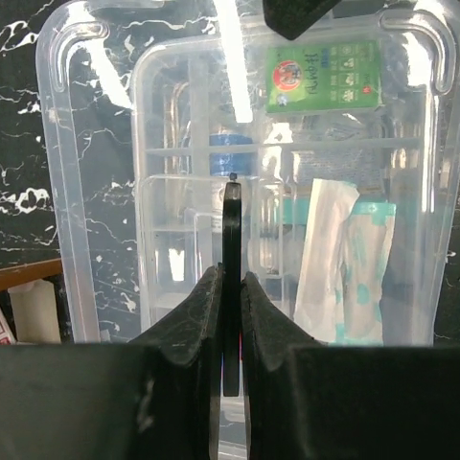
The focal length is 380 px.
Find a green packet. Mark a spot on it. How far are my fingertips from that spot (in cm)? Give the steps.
Where the fingertips would meet: at (232, 280), depth ≈ 14.9 cm
Green packet: at (309, 77), depth ≈ 18.7 cm
Ahead = object depth - fingertip depth = 18.7 - 14.9 = 3.8 cm
Right of the fingertips ≈ 3.8 cm
Down from the fingertips ≈ -9.6 cm
Total distance = √(ahead² + right² + down²) = √(3.8² + 3.8² + (-9.6)²) = 11.0 cm
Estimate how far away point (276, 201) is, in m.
0.21
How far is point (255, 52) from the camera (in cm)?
19.3
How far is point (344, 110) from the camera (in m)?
0.19
